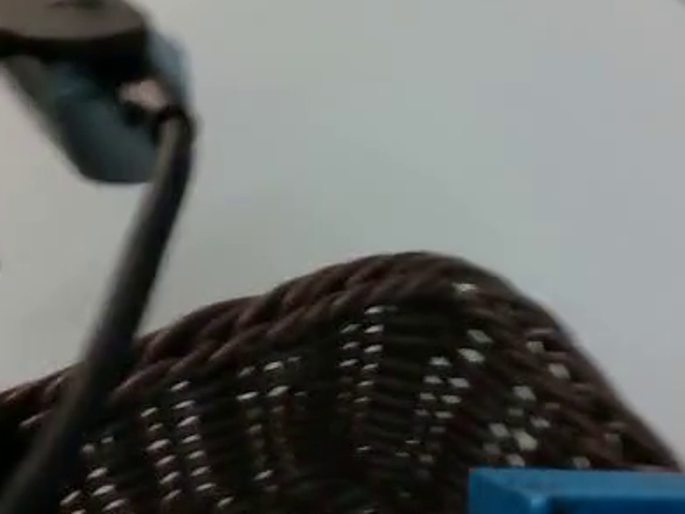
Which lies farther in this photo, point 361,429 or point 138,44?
point 361,429

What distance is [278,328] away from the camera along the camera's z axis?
323 millimetres

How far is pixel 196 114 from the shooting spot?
0.525 m

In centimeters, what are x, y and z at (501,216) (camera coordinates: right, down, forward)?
(7.4, -1.9, 50.2)

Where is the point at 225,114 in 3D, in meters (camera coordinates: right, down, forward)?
(-0.058, -0.071, 0.526)

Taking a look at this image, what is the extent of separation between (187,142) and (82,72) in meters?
0.028

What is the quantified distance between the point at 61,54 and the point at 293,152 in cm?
33.2

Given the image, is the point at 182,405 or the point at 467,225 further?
the point at 467,225

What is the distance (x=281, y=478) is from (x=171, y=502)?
0.132 ft

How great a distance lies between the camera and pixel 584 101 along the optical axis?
55.8cm

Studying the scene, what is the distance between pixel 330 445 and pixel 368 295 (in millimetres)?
64

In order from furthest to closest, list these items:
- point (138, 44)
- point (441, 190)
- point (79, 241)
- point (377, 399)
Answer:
1. point (441, 190)
2. point (79, 241)
3. point (377, 399)
4. point (138, 44)

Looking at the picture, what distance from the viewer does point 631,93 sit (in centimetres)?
56.5

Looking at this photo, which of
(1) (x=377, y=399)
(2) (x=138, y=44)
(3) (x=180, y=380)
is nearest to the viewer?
(2) (x=138, y=44)

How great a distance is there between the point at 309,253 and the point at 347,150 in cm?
6.8

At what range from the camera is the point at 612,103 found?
559 millimetres

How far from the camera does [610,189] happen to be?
521 millimetres

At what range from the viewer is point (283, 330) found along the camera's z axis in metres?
0.324

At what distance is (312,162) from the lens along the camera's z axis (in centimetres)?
51.2

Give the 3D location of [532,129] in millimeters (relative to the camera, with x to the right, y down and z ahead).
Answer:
(95, -64, 541)

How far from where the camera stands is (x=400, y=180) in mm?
511

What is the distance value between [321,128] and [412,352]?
0.662 feet

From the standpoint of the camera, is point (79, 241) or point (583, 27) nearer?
point (79, 241)
